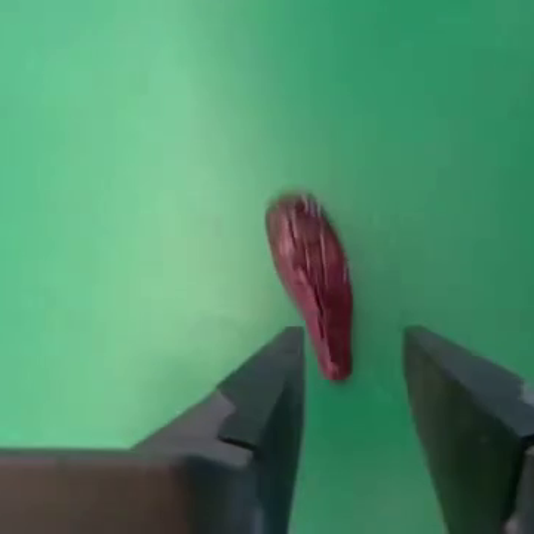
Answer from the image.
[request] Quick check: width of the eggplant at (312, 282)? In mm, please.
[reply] 20 millimetres
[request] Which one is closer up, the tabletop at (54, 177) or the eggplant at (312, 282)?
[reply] The eggplant
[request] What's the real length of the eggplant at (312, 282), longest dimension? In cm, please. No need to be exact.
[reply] 6 centimetres
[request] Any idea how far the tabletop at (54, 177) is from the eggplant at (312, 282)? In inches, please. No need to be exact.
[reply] 4 inches
